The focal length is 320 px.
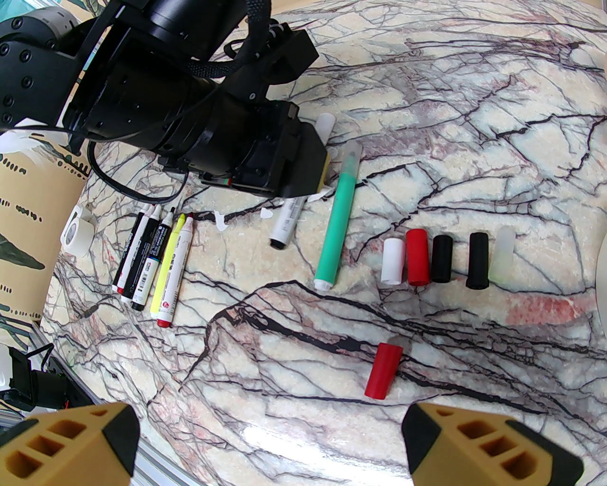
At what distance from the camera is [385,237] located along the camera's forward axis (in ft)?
0.769

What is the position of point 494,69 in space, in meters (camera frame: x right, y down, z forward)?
(0.226, -0.181, 0.221)

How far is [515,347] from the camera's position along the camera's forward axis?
0.154 meters

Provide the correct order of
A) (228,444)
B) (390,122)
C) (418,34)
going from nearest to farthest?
1. (228,444)
2. (390,122)
3. (418,34)

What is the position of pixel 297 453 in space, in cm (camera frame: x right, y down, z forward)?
(1.8, 15.8, 20.4)

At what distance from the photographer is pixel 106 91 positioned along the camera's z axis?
0.124 meters

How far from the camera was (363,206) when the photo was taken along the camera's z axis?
9.99 inches

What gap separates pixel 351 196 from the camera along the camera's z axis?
254mm

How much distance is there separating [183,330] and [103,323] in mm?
174

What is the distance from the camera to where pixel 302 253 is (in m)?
0.268

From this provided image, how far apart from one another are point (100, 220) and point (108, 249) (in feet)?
0.293

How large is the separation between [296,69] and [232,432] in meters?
0.302

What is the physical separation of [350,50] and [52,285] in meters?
0.695

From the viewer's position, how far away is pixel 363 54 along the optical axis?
320mm

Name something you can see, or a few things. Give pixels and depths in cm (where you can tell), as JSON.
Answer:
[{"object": "green pen", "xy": [339, 223], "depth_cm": 24.7}, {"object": "clear cap", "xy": [351, 154]}, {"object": "tape roll", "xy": [78, 230], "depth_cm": 47.7}]

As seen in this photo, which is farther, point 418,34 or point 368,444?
point 418,34

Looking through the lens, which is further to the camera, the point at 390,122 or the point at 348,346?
the point at 390,122

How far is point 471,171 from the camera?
211 mm
